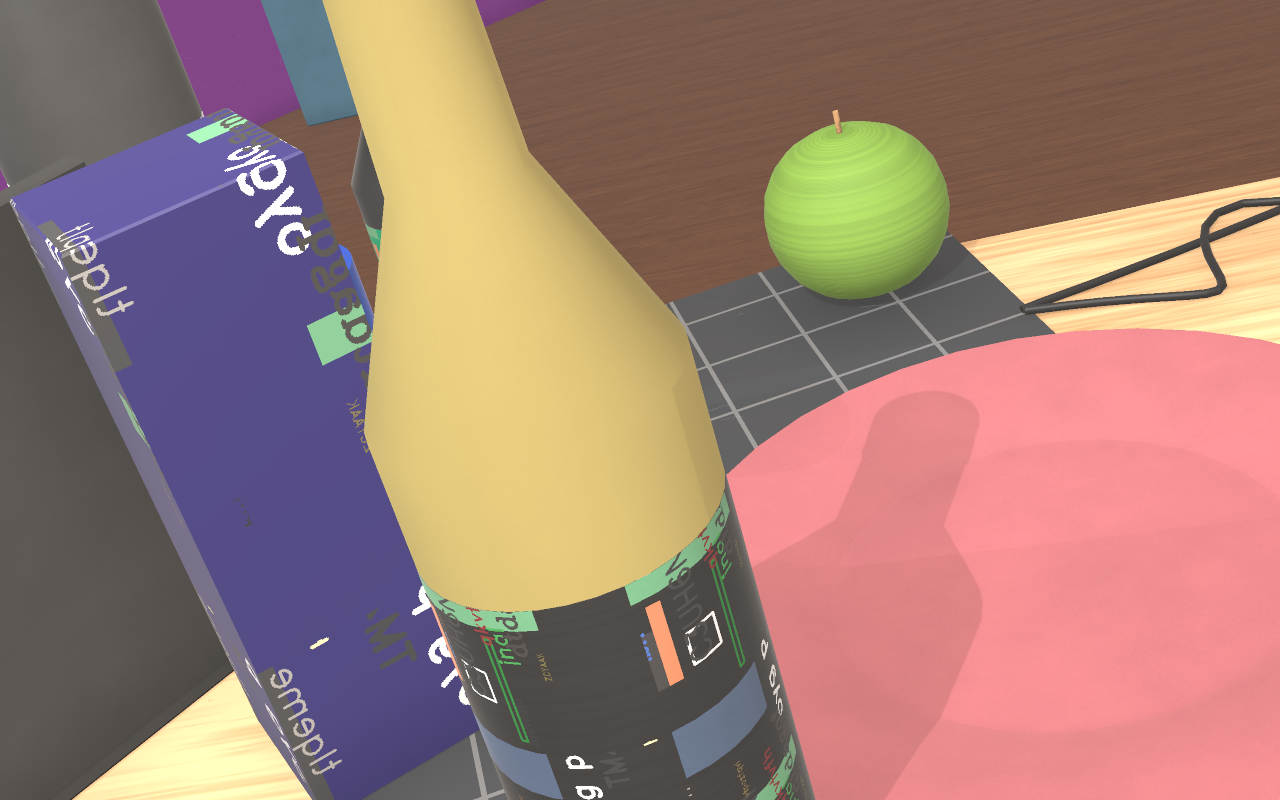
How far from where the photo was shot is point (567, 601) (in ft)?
1.20

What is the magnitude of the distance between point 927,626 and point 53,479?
0.955 feet

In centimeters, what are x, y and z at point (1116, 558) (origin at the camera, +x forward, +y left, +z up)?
(56.3, -15.8, -5.3)

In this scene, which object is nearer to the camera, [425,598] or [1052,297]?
[425,598]

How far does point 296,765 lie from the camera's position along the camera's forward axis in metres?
0.56

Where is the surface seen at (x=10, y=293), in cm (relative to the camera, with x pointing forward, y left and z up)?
(52.4, 19.5, 3.3)

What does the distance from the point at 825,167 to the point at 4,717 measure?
39.4 cm

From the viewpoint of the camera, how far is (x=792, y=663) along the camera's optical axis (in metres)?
0.55

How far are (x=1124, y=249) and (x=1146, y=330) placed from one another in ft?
0.35

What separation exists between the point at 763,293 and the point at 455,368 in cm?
46.5

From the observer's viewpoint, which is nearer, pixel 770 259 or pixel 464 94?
pixel 464 94

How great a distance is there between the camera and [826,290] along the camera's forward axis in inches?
29.61

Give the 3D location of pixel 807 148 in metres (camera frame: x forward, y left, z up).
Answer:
(0.744, -0.074, 0.110)

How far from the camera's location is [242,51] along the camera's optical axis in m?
3.94

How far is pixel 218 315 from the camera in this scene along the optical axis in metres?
0.48

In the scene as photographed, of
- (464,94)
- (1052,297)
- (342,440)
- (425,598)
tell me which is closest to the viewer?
(464,94)

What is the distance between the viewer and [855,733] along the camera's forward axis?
0.51m

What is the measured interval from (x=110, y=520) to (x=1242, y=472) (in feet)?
1.28

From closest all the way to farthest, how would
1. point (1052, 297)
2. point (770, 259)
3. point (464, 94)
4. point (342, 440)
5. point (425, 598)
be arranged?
point (464, 94), point (342, 440), point (425, 598), point (1052, 297), point (770, 259)

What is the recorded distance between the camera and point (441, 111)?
0.34 m

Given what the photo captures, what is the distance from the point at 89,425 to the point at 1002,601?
30.7cm

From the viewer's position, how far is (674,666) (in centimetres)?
38.1
